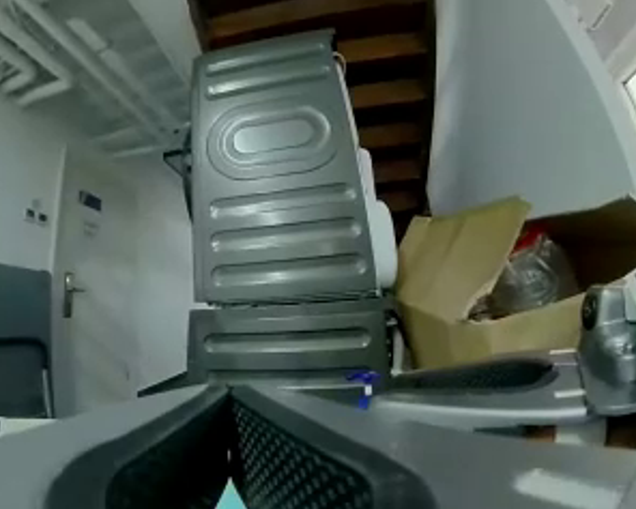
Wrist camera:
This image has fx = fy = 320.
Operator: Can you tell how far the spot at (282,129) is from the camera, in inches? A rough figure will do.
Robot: Roughly 35 inches from the viewpoint.
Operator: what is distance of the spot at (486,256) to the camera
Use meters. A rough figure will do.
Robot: 0.60 meters or so.
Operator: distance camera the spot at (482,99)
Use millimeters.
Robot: 1563 millimeters from the camera.
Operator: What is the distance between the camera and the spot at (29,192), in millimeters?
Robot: Roughly 1531 millimeters.
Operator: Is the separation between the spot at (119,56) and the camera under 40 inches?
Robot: No
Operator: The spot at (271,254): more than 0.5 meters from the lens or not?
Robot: Yes
